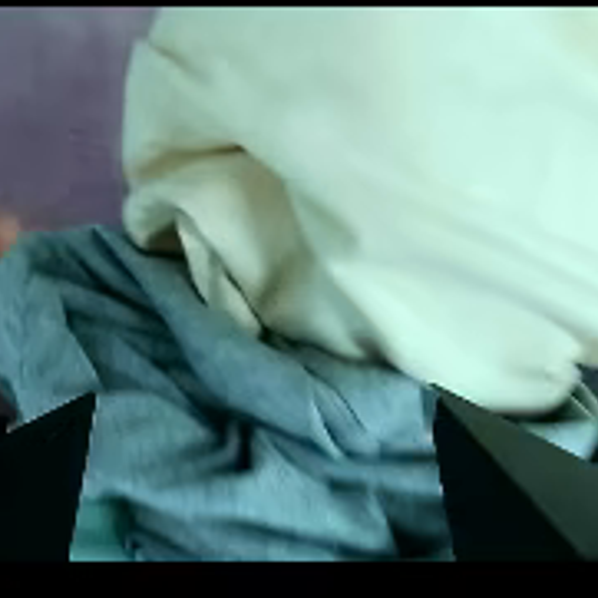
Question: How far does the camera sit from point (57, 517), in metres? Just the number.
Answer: 0.112

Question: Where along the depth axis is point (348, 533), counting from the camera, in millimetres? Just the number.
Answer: 116

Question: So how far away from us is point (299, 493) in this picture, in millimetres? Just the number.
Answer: 126

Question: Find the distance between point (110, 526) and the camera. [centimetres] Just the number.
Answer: 13.2

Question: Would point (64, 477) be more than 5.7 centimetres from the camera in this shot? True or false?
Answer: true

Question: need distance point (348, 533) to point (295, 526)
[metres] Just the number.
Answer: 0.008

